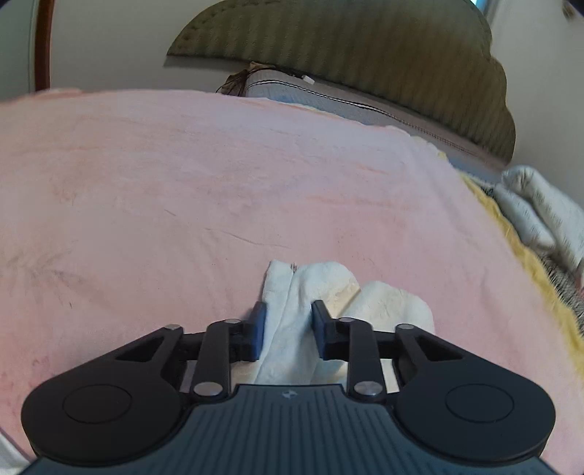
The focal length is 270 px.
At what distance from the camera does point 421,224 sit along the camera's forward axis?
0.950ft

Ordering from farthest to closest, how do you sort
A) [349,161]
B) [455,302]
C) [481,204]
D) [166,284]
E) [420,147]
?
1. [420,147]
2. [481,204]
3. [349,161]
4. [455,302]
5. [166,284]

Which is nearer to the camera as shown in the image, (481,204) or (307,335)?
(307,335)

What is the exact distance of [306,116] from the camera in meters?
0.436

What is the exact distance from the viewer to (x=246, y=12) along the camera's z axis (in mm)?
807

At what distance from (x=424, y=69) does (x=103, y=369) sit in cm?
147.9

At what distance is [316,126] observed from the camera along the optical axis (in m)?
0.410

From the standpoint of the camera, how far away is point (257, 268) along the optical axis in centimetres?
18.5

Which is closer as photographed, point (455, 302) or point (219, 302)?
point (219, 302)

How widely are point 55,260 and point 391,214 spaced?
1.031ft

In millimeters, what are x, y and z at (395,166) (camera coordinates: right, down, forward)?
(162, -122, 387)

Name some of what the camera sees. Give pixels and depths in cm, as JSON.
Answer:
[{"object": "pants", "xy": [292, 292], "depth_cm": 15.3}]

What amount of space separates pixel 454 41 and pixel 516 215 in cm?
102.5

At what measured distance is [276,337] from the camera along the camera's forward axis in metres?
0.131

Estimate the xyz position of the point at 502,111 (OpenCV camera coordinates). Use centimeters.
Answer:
(129.8, -82.1, 113.5)

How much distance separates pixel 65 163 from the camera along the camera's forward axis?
0.677 feet

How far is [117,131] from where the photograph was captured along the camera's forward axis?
0.886 ft

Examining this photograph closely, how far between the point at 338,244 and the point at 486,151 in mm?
1749
